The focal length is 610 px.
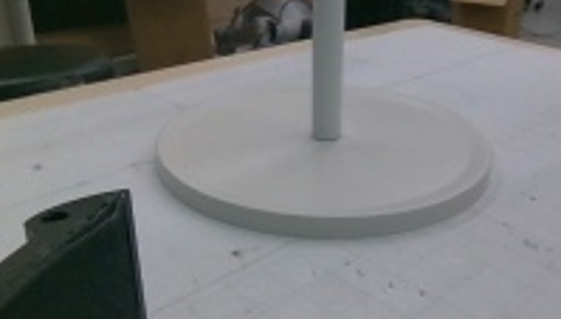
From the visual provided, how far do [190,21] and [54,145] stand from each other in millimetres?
2018

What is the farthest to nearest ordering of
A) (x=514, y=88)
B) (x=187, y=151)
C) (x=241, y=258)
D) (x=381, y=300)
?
(x=514, y=88)
(x=187, y=151)
(x=241, y=258)
(x=381, y=300)

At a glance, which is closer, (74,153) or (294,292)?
(294,292)

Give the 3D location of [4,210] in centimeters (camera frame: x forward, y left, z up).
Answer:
(33.5, 13.8, -2.6)

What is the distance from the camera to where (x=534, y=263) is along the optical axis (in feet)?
0.916

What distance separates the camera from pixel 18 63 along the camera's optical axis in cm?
127.5

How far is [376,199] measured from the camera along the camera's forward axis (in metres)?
0.315

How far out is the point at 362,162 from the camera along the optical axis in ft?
1.173

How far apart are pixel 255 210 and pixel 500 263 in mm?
123

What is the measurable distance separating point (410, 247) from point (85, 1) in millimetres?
2642

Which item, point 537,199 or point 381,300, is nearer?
point 381,300

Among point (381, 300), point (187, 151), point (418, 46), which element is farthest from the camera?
point (418, 46)

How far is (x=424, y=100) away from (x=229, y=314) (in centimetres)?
26.4

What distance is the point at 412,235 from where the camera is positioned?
0.998 feet

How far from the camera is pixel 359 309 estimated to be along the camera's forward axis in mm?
253

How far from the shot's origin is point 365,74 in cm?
55.7

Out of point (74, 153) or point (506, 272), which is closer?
point (506, 272)

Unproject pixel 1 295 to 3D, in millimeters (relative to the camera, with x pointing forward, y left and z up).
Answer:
(68, 29, -14)

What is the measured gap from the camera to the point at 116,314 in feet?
0.300

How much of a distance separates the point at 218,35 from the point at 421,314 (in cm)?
267.4

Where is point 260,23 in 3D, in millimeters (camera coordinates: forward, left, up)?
(2670, 71, 574)

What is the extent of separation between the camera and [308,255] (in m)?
0.291

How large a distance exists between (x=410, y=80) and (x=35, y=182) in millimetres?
319
